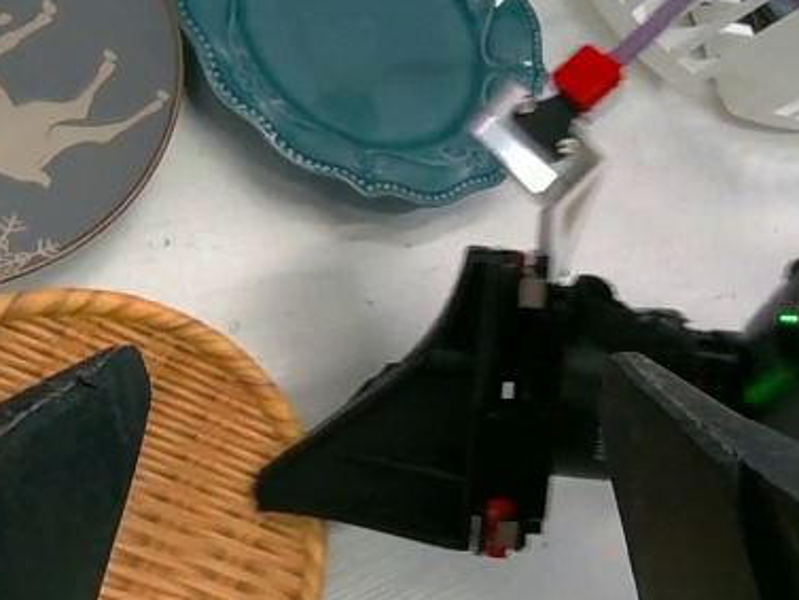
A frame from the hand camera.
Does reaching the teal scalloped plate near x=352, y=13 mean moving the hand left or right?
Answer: To grasp the teal scalloped plate near x=352, y=13, the jaws have to slide left.
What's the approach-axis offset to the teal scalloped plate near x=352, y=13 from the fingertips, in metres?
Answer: The gripper's remaining advance to be level with the teal scalloped plate near x=352, y=13 is 0.293 m.
